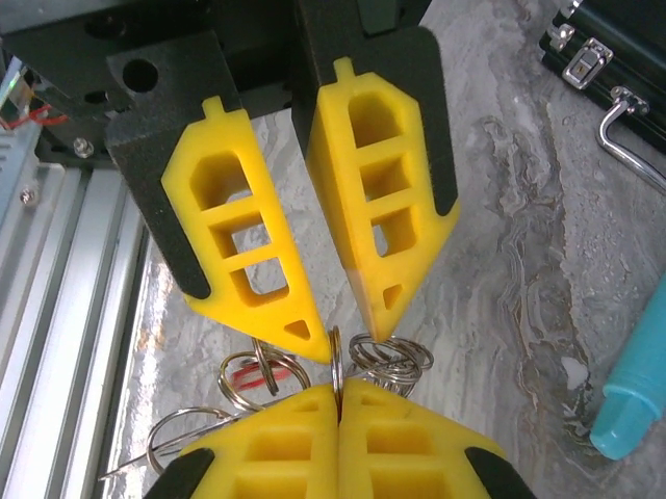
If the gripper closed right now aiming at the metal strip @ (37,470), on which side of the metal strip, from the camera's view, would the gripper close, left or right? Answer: right
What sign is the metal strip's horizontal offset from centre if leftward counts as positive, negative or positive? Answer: positive
